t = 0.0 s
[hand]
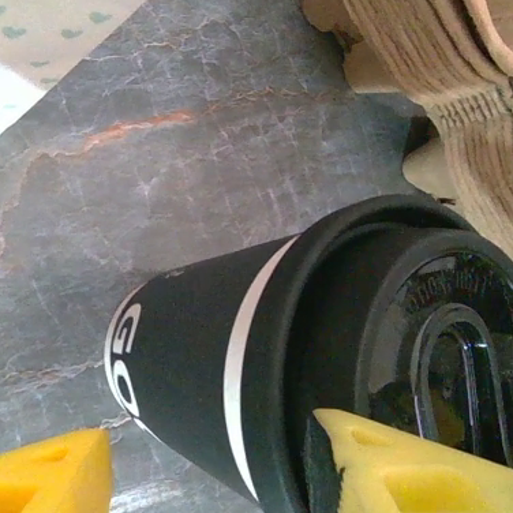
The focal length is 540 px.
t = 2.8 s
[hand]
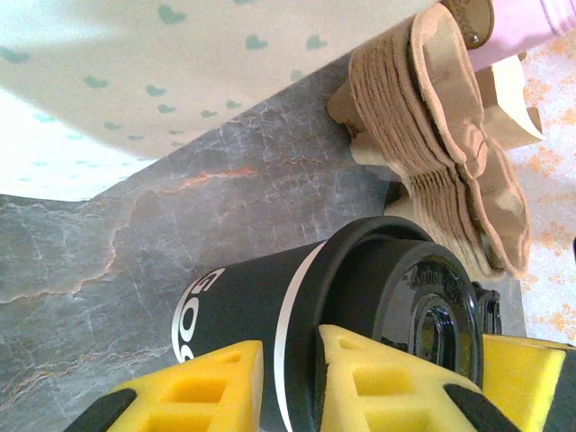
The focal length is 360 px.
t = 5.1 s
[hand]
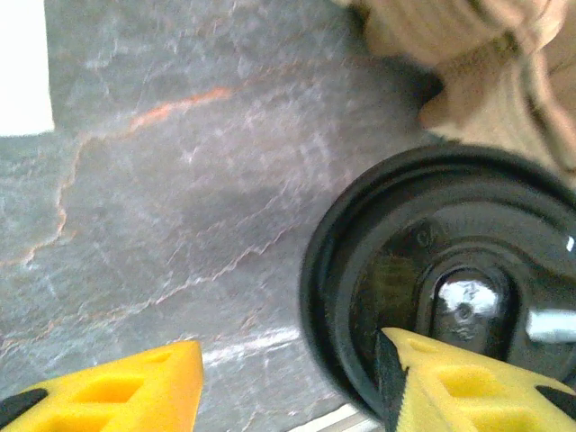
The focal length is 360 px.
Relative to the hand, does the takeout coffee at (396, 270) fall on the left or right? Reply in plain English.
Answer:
In this image, the takeout coffee at (396, 270) sits on the gripper's right.
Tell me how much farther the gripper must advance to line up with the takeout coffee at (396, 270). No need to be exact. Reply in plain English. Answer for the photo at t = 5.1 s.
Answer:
The gripper's remaining advance to be level with the takeout coffee at (396, 270) is 2 cm.
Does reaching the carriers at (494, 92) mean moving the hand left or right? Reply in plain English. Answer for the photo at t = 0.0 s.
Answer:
Aligning the TCP with the carriers at (494, 92) requires a shift to the right.
